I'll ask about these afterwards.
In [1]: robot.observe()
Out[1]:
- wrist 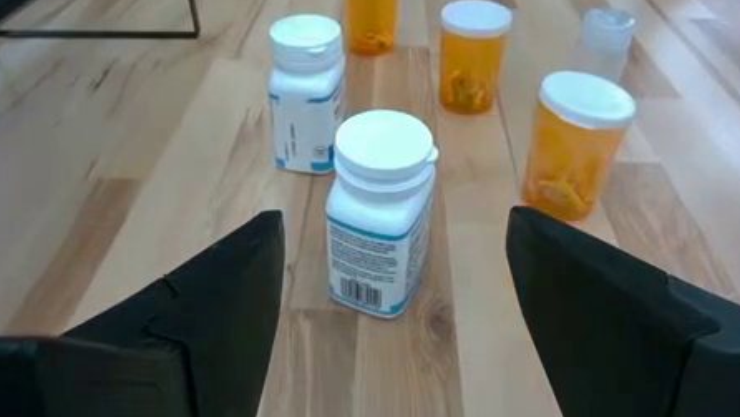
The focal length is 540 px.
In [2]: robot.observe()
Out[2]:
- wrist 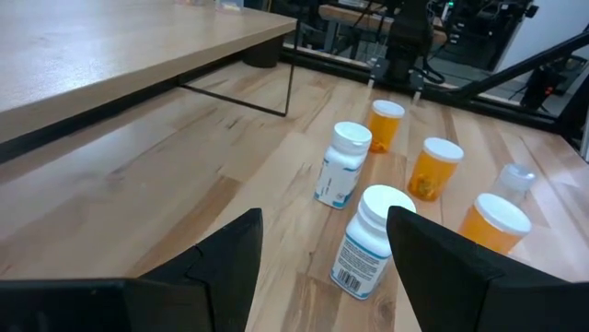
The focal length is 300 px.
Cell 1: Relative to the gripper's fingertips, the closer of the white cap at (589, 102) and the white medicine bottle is the white cap.
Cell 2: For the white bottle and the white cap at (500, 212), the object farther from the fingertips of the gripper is the white cap.
